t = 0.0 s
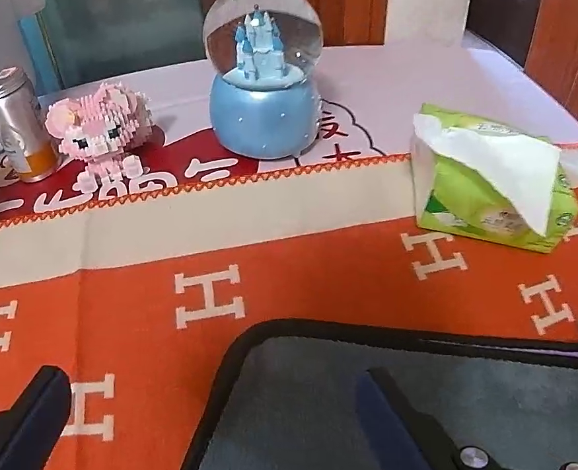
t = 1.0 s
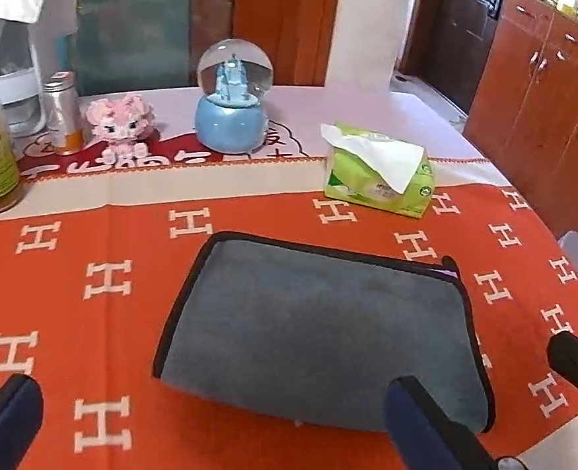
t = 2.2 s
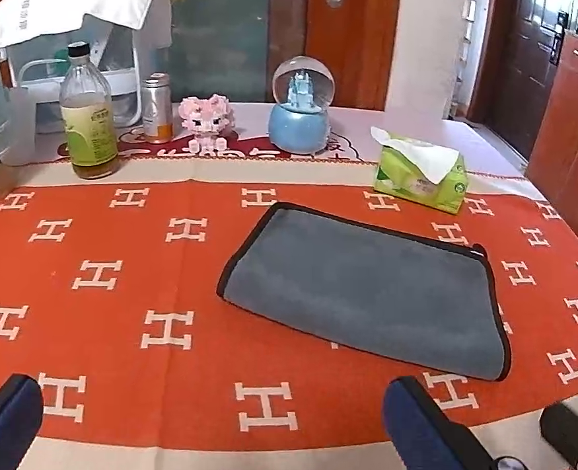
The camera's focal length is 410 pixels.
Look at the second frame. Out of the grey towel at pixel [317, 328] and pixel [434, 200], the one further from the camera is pixel [434, 200].
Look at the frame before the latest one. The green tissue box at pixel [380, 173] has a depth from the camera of 45.2 centimeters.
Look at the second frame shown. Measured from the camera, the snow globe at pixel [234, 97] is 51.5 centimeters away.
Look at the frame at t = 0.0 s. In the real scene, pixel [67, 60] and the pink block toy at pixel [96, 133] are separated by 30.8 centimeters, point to point.
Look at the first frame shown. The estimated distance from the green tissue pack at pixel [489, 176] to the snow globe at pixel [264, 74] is 19.4 centimeters.
